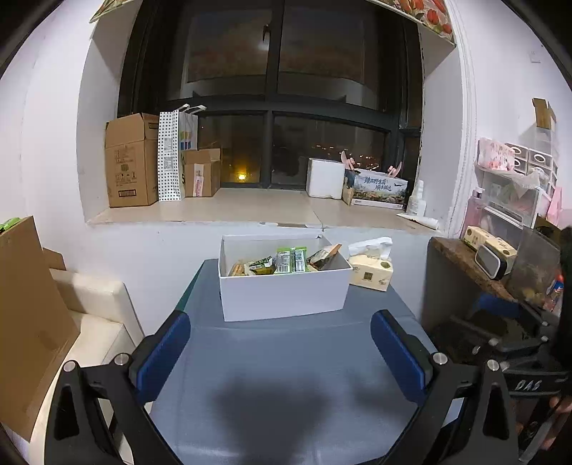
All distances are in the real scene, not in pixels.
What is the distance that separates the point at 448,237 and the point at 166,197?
1.23 m

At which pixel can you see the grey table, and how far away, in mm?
(286, 358), 383 mm

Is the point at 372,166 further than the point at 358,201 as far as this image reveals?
Yes

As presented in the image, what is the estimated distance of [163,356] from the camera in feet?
0.26

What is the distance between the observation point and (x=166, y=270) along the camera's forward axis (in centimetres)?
71.4

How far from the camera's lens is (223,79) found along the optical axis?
899 millimetres

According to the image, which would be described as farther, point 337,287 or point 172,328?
point 337,287

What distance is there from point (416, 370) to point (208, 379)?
36.3 centimetres

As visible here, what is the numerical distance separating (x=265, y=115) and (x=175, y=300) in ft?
3.18

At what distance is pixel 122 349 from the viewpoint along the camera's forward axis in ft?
2.14

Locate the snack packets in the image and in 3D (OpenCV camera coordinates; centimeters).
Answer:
[291, 260], at (2.4, 3.0, 51.4)

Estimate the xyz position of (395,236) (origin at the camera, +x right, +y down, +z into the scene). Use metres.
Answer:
(0.416, -0.042, 0.724)

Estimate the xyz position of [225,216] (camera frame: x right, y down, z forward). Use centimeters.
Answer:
(-18.4, -10.3, 70.1)

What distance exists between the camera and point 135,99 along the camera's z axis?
2.587 ft

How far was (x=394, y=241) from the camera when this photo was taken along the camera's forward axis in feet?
2.40

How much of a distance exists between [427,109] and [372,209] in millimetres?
598

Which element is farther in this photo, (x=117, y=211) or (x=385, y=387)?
(x=117, y=211)

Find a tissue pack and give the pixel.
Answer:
[372, 274]

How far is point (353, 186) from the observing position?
3.078 feet

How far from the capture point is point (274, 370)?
357mm

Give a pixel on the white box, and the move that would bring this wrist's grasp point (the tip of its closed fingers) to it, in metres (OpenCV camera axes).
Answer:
(282, 293), offset (0.003, 0.060, 0.320)
